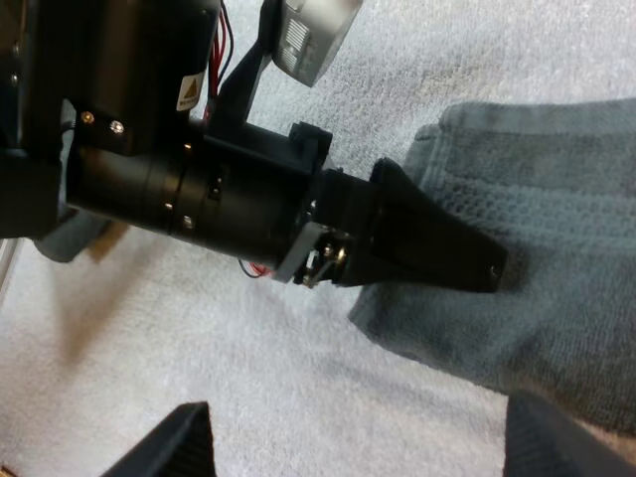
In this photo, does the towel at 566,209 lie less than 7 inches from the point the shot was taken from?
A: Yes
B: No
B
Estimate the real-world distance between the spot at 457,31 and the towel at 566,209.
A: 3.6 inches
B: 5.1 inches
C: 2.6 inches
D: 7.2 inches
B
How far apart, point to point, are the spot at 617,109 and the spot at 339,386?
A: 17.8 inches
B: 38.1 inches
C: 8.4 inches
C
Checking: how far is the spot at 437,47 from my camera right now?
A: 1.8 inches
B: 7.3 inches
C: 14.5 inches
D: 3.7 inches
C
